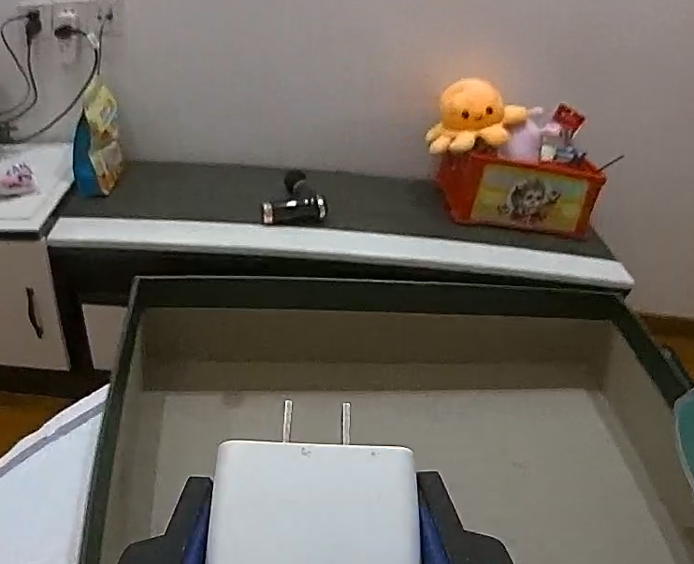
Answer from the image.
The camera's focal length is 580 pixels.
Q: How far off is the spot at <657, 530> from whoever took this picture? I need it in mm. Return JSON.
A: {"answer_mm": 249}
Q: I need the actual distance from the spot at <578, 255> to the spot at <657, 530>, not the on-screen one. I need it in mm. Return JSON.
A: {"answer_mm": 994}
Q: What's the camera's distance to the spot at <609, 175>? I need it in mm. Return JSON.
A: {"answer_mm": 1407}
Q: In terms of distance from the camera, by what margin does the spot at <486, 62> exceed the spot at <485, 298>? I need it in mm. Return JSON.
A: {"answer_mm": 917}
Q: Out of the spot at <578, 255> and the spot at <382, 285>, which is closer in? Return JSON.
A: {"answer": "spot at <382, 285>"}
